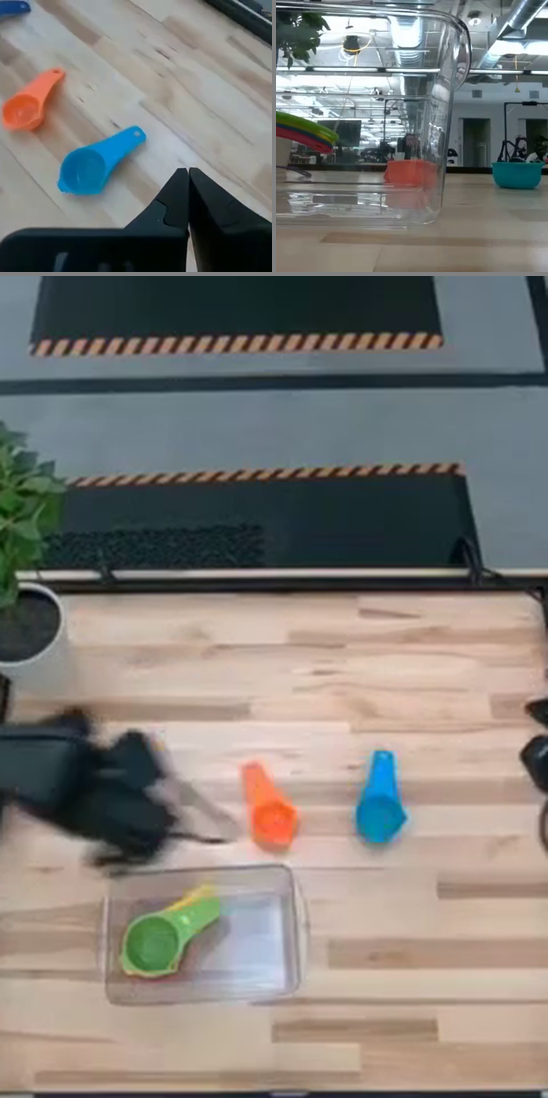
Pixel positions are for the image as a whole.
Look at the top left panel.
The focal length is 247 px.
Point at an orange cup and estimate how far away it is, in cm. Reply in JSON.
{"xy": [30, 103], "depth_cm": 39.3}
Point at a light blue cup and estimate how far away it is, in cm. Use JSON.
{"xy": [96, 162], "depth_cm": 33.9}
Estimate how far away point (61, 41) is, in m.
0.458
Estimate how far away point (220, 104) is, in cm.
40.6
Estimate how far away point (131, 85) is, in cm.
42.2
